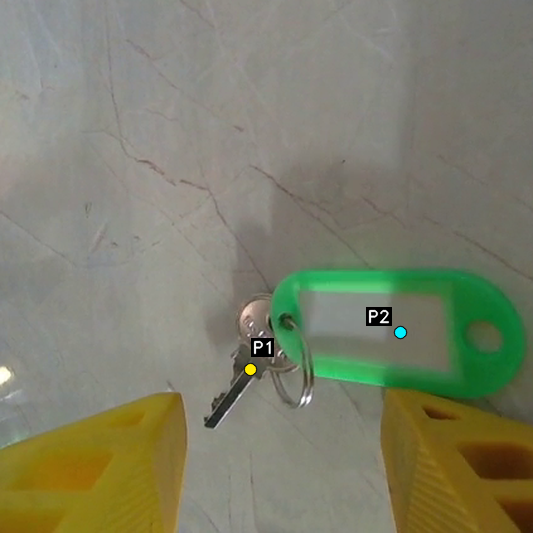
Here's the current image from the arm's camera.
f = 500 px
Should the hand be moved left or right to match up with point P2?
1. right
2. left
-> 1
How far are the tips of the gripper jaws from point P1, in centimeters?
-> 2.4 cm
